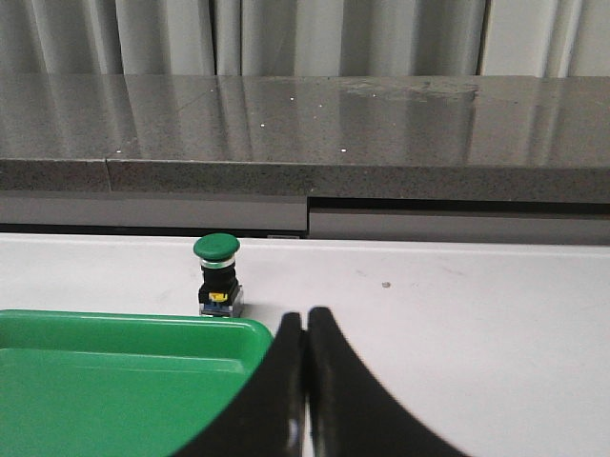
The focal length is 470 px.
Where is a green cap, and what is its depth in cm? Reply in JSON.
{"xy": [216, 247], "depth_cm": 38.7}
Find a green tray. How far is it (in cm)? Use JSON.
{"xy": [96, 385], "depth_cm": 35.2}
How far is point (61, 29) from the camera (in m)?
0.983
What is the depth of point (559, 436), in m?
0.311
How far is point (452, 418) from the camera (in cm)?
32.5
